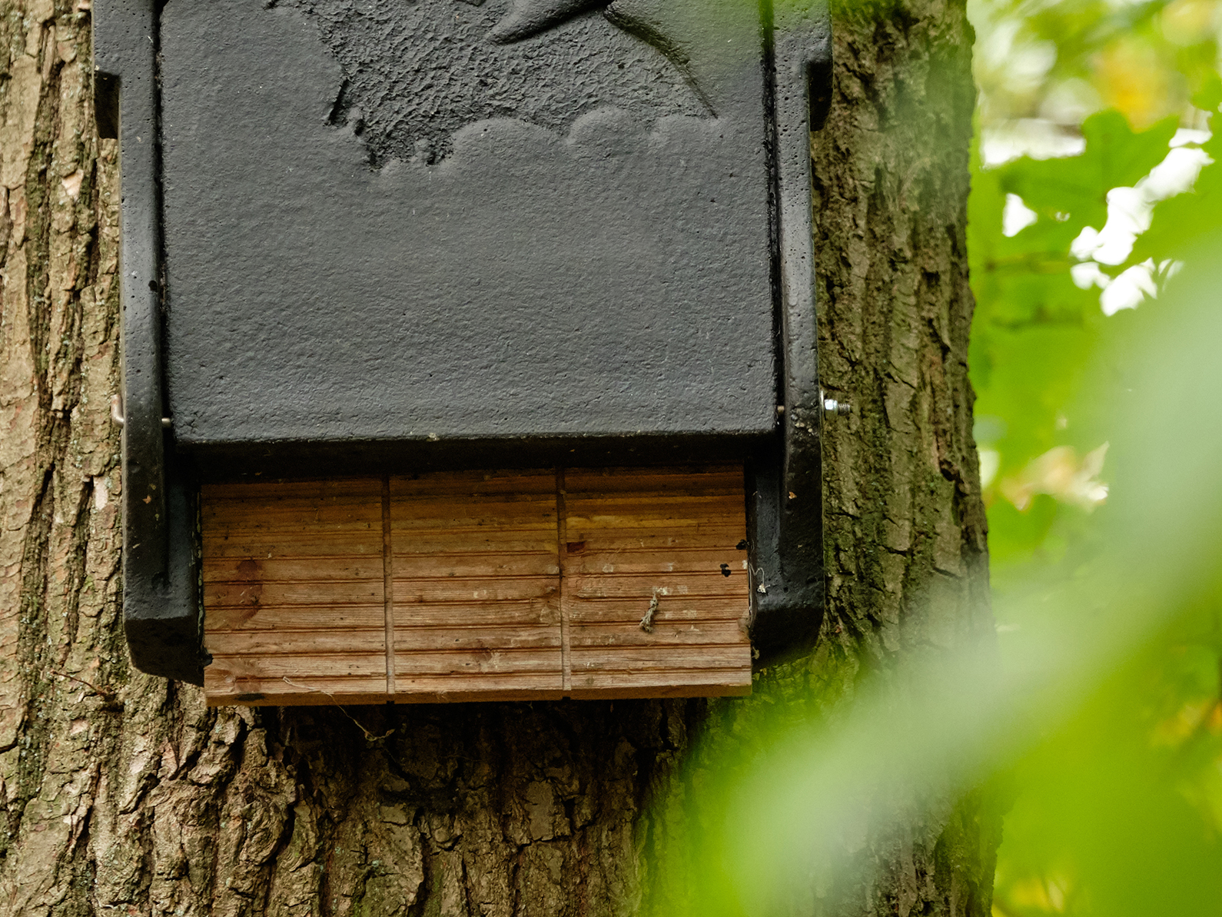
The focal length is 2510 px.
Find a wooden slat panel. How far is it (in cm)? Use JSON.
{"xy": [477, 589], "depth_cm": 85.3}
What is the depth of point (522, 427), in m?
0.831
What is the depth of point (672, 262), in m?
0.849
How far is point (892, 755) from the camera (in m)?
0.532
